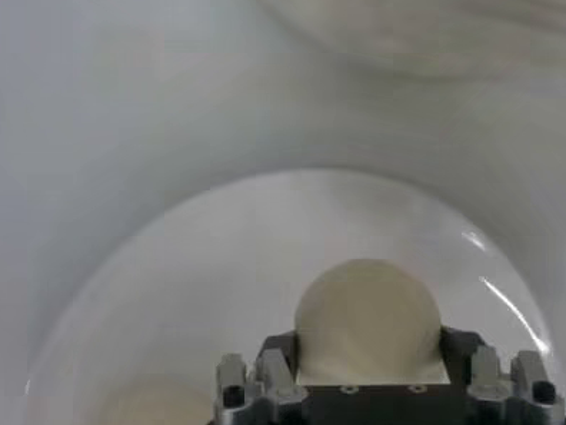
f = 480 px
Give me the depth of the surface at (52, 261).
282 millimeters.
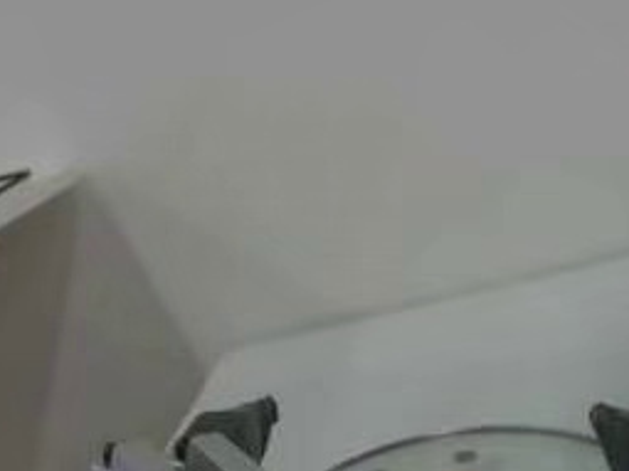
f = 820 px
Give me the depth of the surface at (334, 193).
711 millimeters.
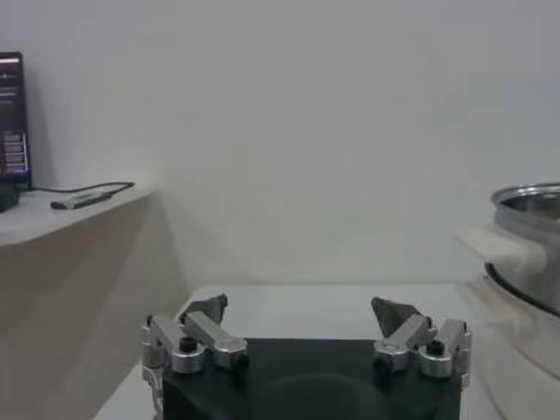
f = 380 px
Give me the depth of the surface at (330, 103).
669 millimeters.
